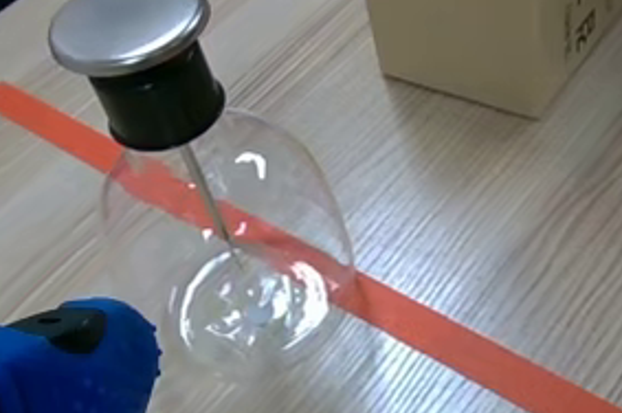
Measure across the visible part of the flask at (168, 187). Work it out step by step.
Physical size ≈ 7.4 cm
Opposite edges: (102, 220), (283, 130)
Size in the image = sqrt((283 - 102)^2 + (220 - 130)^2) = 202 px
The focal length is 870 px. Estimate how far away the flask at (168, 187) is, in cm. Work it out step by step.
Distance = focal length * physical size / size in the image = 870 * 7.4 / 202 = 31.9 cm
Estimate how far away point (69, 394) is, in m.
0.093
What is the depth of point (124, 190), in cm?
30.6
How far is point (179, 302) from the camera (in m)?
0.329
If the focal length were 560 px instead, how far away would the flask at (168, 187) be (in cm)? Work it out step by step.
Distance = focal length * physical size / size in the image = 560 * 7.4 / 202 = 20.5 cm
